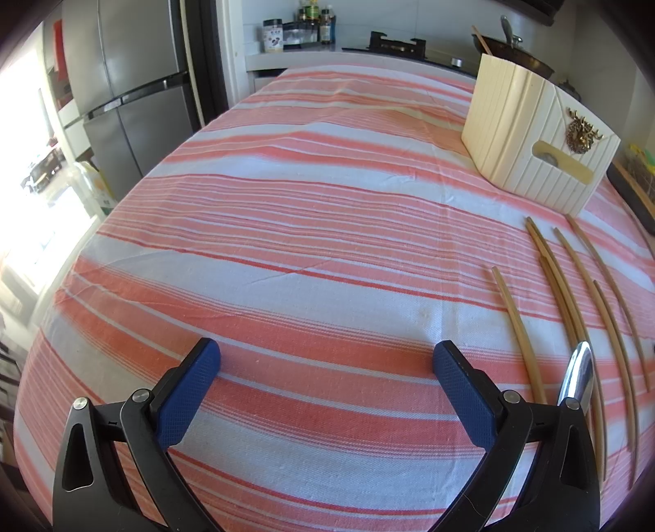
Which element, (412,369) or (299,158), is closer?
(412,369)

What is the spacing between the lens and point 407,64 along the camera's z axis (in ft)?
1.395

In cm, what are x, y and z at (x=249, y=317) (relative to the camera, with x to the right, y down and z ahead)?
(-3.7, 2.3, 11.9)

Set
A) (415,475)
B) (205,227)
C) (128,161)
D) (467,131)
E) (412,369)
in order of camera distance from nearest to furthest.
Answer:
(415,475) → (412,369) → (205,227) → (467,131) → (128,161)

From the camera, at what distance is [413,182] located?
0.185m

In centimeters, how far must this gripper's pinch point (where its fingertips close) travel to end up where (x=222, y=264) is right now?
7.1

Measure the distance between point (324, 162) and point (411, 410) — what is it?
18.8 centimetres

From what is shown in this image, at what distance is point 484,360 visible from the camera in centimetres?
10.4

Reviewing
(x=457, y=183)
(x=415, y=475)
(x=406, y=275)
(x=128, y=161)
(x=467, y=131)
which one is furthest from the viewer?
(x=128, y=161)

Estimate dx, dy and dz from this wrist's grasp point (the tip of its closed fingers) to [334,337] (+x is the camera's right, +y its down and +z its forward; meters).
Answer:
(0.004, -0.004, -0.017)

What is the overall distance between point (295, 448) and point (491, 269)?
0.492 feet

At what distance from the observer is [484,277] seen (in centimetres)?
13.4

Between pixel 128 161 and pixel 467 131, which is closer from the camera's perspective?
pixel 467 131

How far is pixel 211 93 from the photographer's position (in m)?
0.524

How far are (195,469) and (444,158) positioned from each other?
299 millimetres

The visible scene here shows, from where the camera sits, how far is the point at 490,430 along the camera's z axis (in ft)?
0.176

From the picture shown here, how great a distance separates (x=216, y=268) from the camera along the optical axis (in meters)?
0.136

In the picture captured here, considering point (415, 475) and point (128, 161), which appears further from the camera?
point (128, 161)

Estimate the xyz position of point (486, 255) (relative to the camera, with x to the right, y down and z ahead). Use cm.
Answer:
(10.7, -1.0, 14.4)

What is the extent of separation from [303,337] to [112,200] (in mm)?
1693

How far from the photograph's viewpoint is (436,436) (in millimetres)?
85

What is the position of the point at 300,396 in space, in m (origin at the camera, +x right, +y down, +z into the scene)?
(-0.011, 0.053, 0.098)

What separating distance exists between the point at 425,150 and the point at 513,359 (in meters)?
0.206

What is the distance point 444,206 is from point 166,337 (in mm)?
199

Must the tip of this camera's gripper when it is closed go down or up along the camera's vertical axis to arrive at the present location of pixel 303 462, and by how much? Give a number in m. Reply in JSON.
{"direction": "down", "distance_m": 0.042}

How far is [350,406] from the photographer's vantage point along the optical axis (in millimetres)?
96

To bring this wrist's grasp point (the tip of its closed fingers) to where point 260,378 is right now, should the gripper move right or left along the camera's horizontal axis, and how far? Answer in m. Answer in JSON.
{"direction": "left", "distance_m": 0.028}
